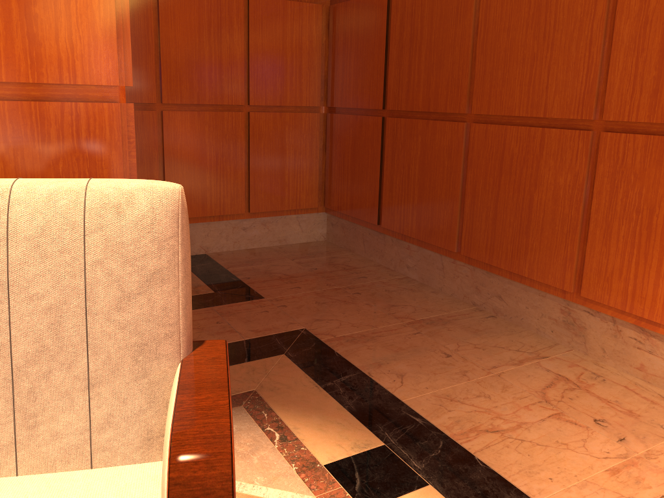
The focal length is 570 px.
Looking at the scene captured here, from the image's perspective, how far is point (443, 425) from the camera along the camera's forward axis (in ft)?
6.87

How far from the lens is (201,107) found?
4.04m

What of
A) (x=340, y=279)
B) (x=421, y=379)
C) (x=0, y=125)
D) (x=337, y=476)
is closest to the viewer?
(x=0, y=125)

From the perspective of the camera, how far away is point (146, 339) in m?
1.23

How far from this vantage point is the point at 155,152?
12.8 feet

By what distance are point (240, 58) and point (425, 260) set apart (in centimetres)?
192

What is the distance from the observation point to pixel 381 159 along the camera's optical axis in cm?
399

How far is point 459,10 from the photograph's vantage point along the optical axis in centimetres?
317

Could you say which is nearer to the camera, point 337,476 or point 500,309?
point 337,476

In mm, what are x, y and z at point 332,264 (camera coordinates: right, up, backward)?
(7, -277, -4093)

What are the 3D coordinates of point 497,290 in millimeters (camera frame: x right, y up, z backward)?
(916, -358, -3175)

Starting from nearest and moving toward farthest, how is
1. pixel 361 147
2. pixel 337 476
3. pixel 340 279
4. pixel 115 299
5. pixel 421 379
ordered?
pixel 115 299 < pixel 337 476 < pixel 421 379 < pixel 340 279 < pixel 361 147

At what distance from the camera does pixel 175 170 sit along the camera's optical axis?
13.1 ft

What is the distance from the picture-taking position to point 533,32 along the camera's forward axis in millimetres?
2756

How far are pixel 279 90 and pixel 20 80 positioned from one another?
283cm

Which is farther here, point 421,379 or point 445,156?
point 445,156

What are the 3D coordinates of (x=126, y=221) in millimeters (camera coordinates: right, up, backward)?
(-431, 10, -1206)

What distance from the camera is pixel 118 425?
122 cm

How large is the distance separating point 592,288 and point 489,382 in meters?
0.66

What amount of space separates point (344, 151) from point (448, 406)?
2.48 meters

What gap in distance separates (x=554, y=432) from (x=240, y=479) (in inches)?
44.2

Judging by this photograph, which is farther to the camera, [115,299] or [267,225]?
[267,225]

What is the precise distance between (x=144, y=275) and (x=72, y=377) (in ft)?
0.84
